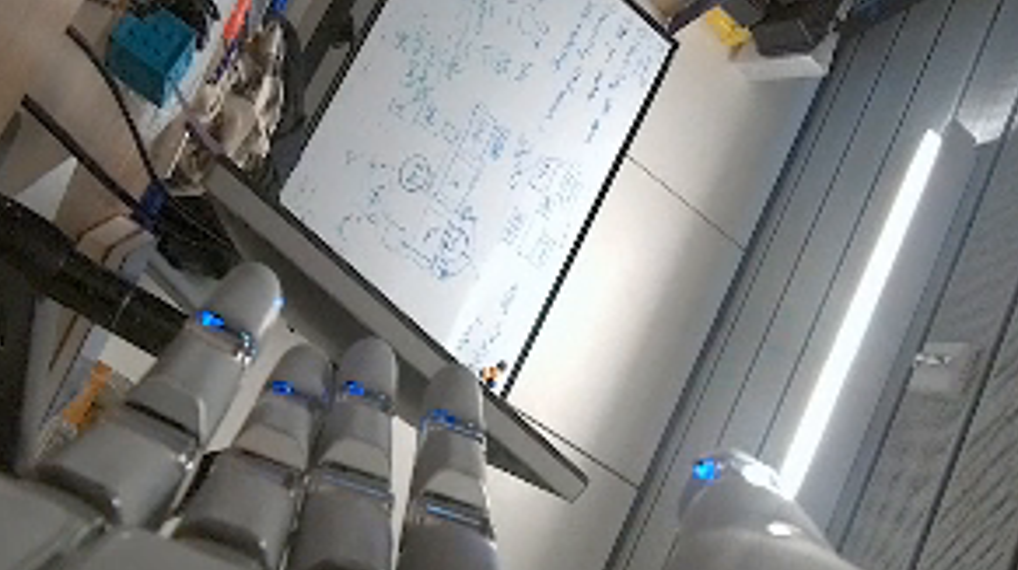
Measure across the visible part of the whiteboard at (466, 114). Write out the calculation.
Real size ≈ 77.9 cm
Opposite edges: (357, 57), (604, 188)
Size in pixels = √((604 - 357)² + (188 - 57)²) = 280 px
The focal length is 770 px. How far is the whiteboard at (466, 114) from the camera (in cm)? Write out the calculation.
Depth = focal length · real size / size in pixels = 770 · 77.9 / 280 = 214.2 cm
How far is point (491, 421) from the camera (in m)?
0.627
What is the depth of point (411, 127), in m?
2.121
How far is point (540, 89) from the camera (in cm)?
225.4
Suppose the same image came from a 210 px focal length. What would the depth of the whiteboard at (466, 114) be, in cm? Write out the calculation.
Depth = focal length · real size / size in pixels = 210 · 77.9 / 280 = 58.4 cm
